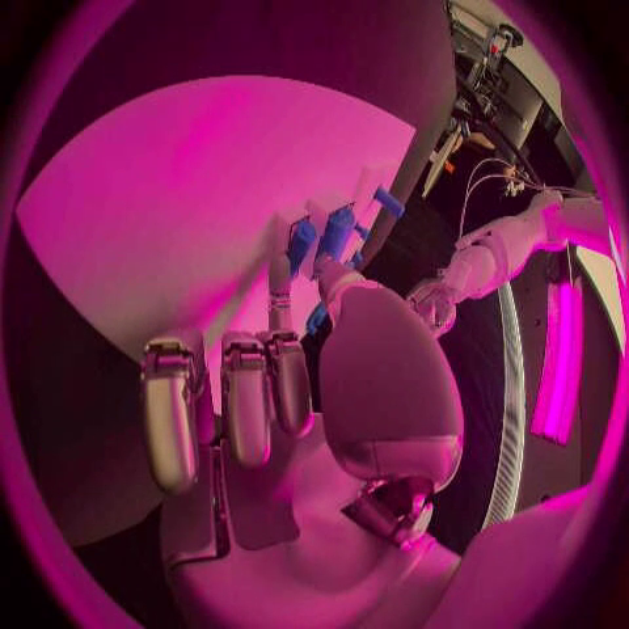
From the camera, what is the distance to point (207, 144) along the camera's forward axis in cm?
5.1

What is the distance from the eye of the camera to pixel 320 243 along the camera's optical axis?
0.14 meters

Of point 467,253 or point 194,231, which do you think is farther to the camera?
point 467,253

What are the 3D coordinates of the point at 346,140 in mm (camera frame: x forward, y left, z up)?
(113, -28, 110)

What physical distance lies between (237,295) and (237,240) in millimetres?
40

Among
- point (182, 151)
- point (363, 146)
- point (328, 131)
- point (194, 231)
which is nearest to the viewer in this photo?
point (182, 151)

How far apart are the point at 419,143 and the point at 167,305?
0.47m

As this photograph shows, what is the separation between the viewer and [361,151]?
0.446 feet

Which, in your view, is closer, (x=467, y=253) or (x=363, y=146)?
(x=363, y=146)

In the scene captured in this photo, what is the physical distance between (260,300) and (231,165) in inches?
4.08

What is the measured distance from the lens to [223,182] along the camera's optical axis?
6.7 cm

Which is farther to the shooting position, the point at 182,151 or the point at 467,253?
the point at 467,253

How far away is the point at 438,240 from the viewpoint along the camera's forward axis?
4.717 ft

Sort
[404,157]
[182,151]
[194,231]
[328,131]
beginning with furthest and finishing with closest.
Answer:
1. [404,157]
2. [328,131]
3. [194,231]
4. [182,151]

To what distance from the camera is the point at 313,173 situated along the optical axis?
112 mm

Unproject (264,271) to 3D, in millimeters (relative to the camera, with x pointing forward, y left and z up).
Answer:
(137, 37, 26)

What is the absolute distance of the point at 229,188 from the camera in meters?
0.07

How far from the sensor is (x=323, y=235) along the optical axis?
13.8cm

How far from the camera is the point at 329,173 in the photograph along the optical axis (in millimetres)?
125

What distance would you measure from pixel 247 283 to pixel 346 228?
0.281 ft

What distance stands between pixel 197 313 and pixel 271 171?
0.08m

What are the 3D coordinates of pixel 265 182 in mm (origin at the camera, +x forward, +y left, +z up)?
(87, 25, 59)

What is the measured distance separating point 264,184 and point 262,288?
77 millimetres
